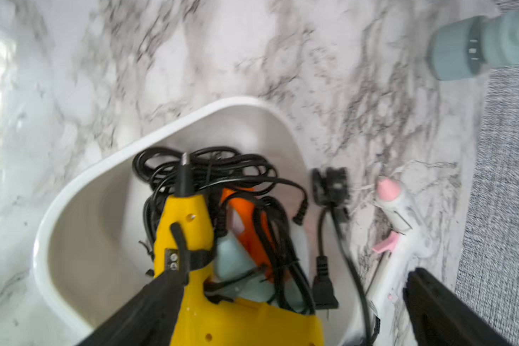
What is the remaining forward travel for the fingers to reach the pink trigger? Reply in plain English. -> Estimated 0.183 m.
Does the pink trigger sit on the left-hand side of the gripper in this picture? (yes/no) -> No.
